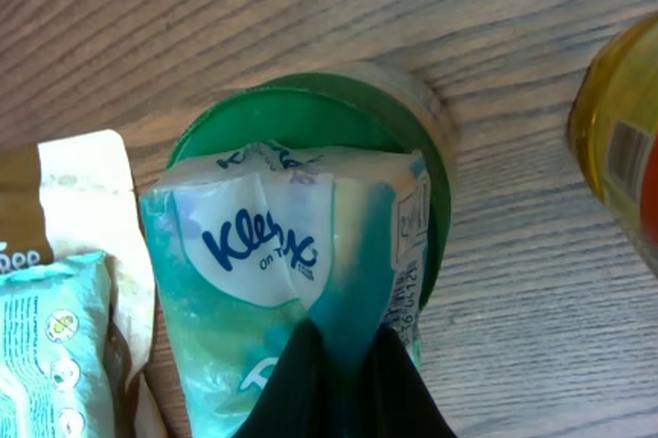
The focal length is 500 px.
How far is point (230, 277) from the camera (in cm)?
8.4
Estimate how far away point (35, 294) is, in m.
0.203
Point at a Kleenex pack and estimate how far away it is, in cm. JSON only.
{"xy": [287, 228], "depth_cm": 8.1}
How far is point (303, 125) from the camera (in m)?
0.101
